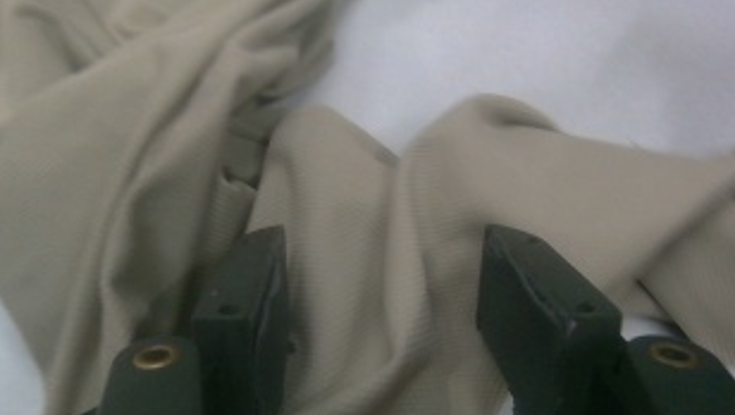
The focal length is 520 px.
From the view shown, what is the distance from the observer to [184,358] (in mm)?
66

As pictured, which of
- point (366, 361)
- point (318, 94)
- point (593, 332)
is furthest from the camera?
point (318, 94)

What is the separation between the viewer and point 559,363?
0.234 feet

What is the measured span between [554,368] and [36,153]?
0.111 meters

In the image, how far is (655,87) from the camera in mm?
204

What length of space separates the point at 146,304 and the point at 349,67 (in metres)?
0.116

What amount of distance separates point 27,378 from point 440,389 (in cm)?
8.8

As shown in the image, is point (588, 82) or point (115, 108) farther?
point (588, 82)

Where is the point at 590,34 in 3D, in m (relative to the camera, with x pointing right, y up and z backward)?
(0.089, 0.069, -0.218)

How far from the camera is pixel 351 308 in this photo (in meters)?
0.108

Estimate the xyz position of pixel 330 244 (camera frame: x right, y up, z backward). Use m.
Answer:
(-0.008, -0.008, -0.114)

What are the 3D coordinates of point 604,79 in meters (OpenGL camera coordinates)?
(0.088, 0.048, -0.202)

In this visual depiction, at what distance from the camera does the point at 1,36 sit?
0.559 ft

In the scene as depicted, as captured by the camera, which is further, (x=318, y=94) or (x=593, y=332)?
(x=318, y=94)

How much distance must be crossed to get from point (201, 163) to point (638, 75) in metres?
0.172

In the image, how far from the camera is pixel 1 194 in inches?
4.13

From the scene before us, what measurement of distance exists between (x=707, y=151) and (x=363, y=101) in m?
0.120

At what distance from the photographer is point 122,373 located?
2.46 inches

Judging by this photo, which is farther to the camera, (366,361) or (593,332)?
(366,361)

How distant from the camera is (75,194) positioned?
0.106 m

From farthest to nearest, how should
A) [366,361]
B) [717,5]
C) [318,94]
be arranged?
[717,5], [318,94], [366,361]

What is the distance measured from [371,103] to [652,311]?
0.105m

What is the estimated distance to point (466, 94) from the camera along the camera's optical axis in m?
0.188
